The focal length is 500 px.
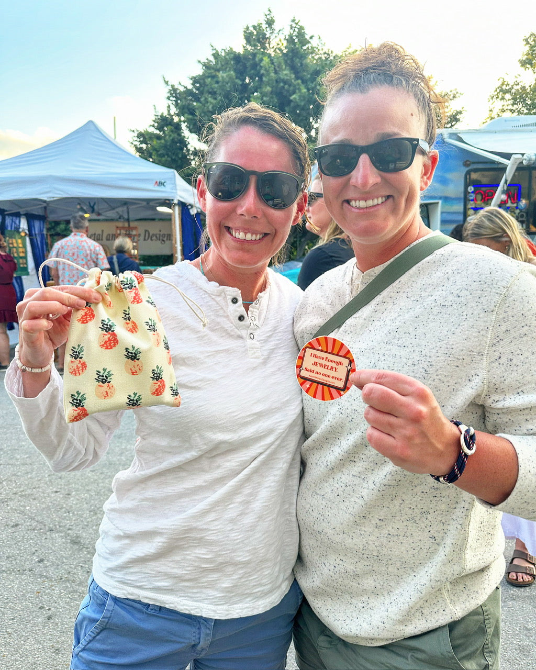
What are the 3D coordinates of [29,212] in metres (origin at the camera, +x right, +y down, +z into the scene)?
(-5.09, -2.61, 10.63)

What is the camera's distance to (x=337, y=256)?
120 inches

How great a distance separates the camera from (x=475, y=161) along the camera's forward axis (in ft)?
22.3

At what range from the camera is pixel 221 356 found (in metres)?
1.46

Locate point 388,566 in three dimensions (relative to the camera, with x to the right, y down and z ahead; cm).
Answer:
(31, 60, 130)

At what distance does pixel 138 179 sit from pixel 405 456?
7882 mm

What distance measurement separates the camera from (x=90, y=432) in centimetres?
149

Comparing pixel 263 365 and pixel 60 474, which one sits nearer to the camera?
pixel 263 365

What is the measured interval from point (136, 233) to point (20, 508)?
11019 millimetres

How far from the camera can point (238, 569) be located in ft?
4.52

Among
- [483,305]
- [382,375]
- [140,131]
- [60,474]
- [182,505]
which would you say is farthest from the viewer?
[140,131]

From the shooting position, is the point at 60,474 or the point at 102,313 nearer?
the point at 102,313

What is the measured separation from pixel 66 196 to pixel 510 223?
22.2ft

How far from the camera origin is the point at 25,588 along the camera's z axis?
2.78 m

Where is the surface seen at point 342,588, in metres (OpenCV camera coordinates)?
(0.21, 0.70, 1.37)

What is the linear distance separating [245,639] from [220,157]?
146cm

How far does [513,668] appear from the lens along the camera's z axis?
2262 mm

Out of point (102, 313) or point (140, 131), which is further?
point (140, 131)

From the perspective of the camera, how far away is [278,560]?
1.45 m

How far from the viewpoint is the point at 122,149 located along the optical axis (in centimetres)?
902

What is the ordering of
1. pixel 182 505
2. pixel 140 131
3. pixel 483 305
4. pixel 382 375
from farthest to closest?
pixel 140 131, pixel 182 505, pixel 483 305, pixel 382 375

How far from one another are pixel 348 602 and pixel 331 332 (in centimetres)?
75

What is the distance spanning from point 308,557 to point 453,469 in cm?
64
